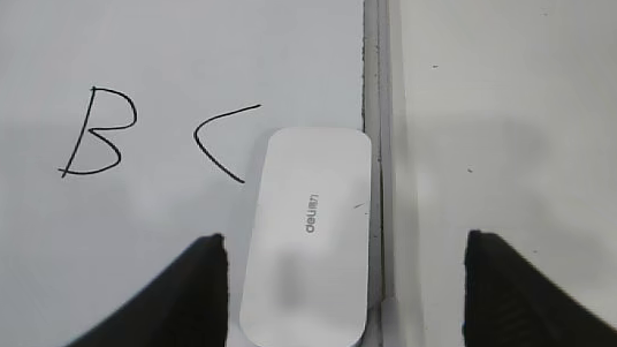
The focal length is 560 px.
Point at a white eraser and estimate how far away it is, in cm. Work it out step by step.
Location: (309, 240)
Endpoints: (251, 238), (368, 243)
Size in the image = √((368 − 251)² + (243 − 238)²) = 117 px
Actual size ≈ 6.1 cm
Distance from the camera = focal length × actual size / size in the image = 560 × 6.1 / 117 = 29.2 cm
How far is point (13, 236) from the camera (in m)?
0.330
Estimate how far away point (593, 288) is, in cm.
32.1
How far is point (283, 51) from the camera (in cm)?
41.6
